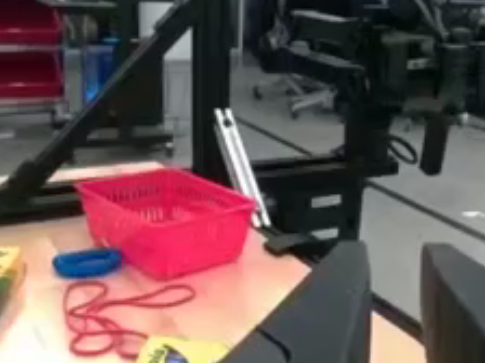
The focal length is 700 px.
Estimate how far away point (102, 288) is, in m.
0.58
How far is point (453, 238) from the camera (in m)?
2.92
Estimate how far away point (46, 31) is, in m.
3.60
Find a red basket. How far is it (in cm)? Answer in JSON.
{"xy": [187, 236], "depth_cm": 60.5}
